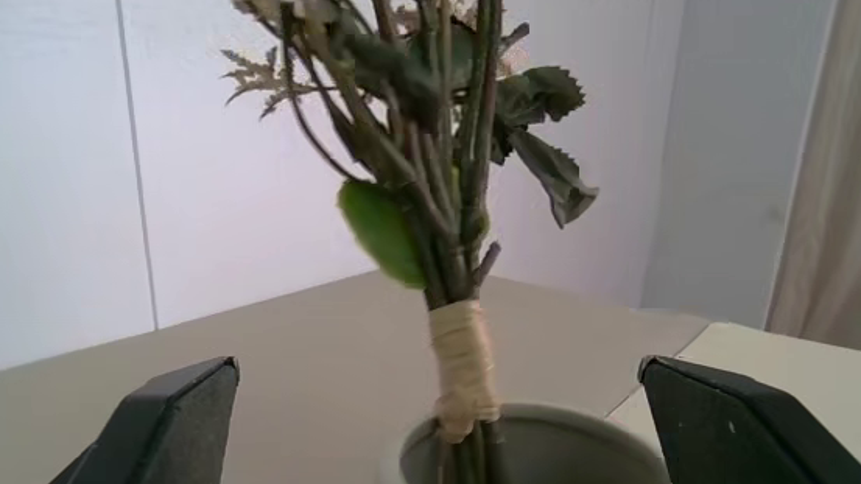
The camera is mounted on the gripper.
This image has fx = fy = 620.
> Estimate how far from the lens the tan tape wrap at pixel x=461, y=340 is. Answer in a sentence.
The distance from the camera to the tan tape wrap at pixel x=461, y=340 is 12.9 cm.
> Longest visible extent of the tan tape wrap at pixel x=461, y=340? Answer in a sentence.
The maximum extent of the tan tape wrap at pixel x=461, y=340 is roughly 2.7 cm.
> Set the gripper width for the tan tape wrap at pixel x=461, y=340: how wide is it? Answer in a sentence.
The span of the tan tape wrap at pixel x=461, y=340 from edge to edge is 1.1 cm.
